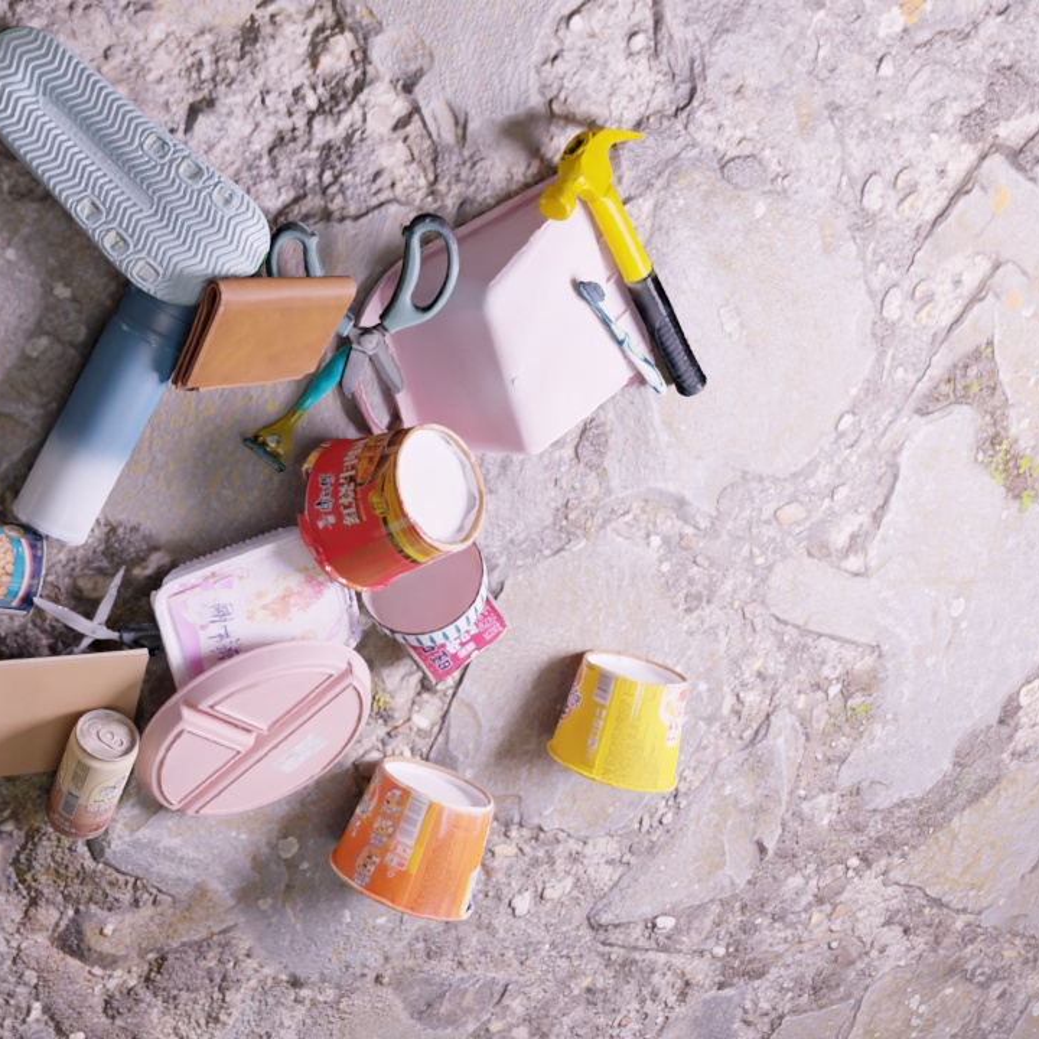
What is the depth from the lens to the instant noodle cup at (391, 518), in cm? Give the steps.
Opposite edges: (297, 516), (483, 516)
Actual size across the line of sight ≈ 15.7 cm
Apparent size = 483 - 297 = 186 px
Focal length ≈ 1320 px
Distance = focal length * actual size / apparent size = 1320 * 15.7 / 186 = 111.4 cm
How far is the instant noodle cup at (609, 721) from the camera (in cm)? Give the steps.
Opposite edges: (547, 744), (676, 780)
Actual size across the line of sight ≈ 13.8 cm
Apparent size = sqrt((676 - 547)^2 + (780 - 744)^2) = 134 px
Distance = focal length * actual size / apparent size = 1320 * 13.8 / 134 = 135.9 cm
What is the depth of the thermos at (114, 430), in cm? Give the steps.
Opposite edges: (164, 301), (41, 535)
Actual size across the line of sight ≈ 20.7 cm
Apparent size = sqrt((164 - 41)^2 + (535 - 301)^2) = 264 px
Distance = focal length * actual size / apparent size = 1320 * 20.7 / 264 = 103.5 cm
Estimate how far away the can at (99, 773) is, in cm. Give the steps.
Opposite edges: (116, 710), (69, 837)
Actual size across the line of sight ≈ 11.7 cm
Apparent size = sqrt((116 - 69)^2 + (837 - 710)^2) = 135 px
Distance = focal length * actual size / apparent size = 1320 * 11.7 / 135 = 114.4 cm
